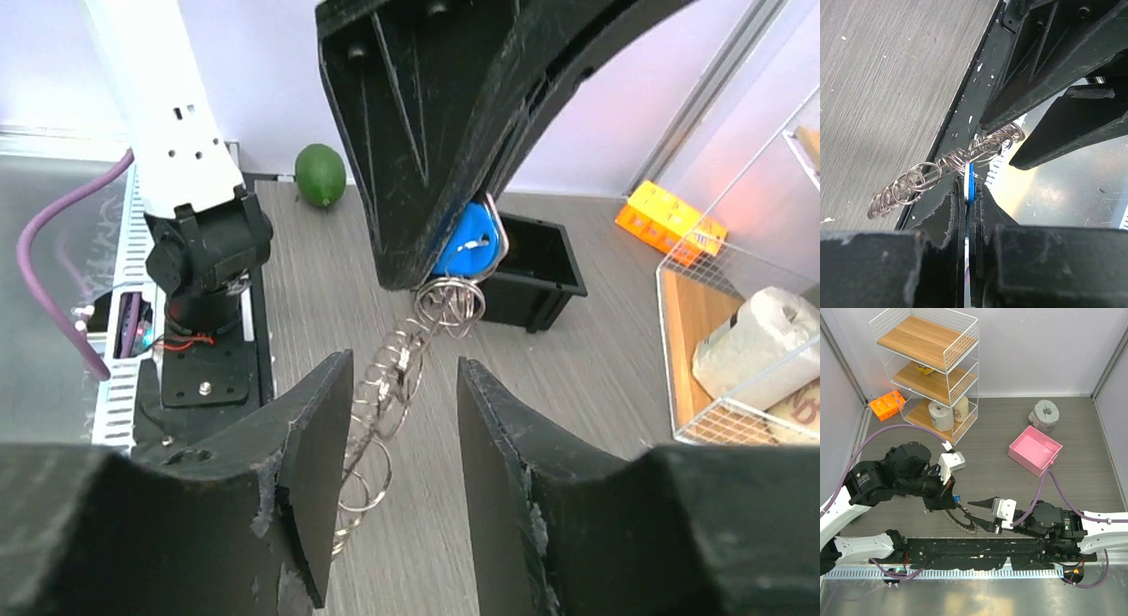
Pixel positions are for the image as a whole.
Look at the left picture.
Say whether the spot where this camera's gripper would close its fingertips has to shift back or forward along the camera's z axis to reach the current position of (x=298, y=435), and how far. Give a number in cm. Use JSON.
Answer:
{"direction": "back", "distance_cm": 6.4}

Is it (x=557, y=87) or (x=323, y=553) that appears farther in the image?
(x=557, y=87)

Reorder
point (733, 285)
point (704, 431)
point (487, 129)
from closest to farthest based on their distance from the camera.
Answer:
point (487, 129), point (704, 431), point (733, 285)

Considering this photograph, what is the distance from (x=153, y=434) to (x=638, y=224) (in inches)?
28.29

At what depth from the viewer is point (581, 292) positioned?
0.537 m

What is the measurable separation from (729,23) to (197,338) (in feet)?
2.785

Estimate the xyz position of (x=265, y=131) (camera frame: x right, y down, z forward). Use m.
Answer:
(-0.201, -0.241, 0.687)

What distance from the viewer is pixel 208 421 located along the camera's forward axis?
1.372 feet

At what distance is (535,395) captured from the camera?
0.528 meters

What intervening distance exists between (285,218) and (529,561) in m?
0.593

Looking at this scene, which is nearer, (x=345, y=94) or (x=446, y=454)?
(x=345, y=94)

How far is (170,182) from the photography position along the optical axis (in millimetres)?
346

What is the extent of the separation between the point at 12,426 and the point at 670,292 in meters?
0.748

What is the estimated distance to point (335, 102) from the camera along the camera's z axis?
151mm

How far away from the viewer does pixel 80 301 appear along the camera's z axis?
1.524 feet

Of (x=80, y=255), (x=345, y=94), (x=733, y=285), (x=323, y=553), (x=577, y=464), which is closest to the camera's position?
(x=577, y=464)

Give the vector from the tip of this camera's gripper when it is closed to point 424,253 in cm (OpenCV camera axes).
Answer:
(0.7, -3.4, 0.4)

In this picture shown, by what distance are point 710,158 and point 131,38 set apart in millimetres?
849

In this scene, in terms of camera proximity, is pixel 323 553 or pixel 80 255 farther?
pixel 80 255

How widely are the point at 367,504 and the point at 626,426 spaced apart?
0.968 feet

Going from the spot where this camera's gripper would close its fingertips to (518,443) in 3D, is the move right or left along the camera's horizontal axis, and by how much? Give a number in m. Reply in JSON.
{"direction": "right", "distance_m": 0.020}

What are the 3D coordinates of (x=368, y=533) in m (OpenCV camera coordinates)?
(-0.034, 0.177, 0.393)

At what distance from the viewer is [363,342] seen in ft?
1.700

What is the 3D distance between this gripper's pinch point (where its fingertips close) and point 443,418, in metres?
0.345

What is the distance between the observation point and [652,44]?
73.0cm

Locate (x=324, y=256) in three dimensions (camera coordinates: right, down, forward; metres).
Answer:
(-0.102, -0.060, 0.588)

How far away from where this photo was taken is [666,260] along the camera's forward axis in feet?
2.421
